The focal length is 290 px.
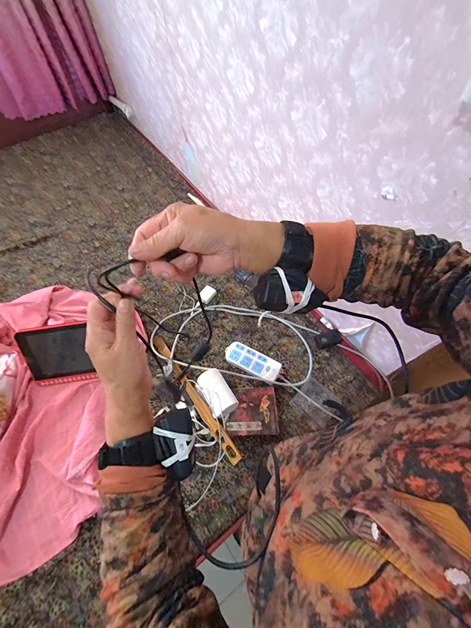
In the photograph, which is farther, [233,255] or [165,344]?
[165,344]

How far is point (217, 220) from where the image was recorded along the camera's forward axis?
28.2 cm

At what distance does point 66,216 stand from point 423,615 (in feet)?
5.09

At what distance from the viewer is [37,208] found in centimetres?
132.2

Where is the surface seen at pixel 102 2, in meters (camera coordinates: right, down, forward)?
(-0.551, -1.291, 1.194)

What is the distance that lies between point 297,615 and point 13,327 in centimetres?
115.3

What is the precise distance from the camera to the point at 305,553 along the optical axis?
226 mm

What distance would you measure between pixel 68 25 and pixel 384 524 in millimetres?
2083

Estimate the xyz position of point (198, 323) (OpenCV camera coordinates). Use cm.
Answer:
(-13.5, 3.6, 103.9)

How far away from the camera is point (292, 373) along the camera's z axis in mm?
948

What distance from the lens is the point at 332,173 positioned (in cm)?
69.5

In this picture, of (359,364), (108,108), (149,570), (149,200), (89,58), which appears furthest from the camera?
(108,108)

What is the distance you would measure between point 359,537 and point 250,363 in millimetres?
733

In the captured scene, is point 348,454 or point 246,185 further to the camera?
point 246,185

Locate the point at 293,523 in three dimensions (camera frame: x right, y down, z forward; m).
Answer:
(0.052, 0.187, 0.258)

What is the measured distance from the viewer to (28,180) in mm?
1405

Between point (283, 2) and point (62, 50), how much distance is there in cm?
141.2

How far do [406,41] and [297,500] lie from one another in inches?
25.80

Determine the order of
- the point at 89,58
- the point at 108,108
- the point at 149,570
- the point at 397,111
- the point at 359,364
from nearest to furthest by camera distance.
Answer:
the point at 149,570 → the point at 397,111 → the point at 359,364 → the point at 89,58 → the point at 108,108

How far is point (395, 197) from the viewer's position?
0.60 m

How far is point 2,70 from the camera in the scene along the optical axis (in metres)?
1.36

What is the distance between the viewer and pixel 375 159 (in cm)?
59.1

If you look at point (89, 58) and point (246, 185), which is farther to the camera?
point (89, 58)
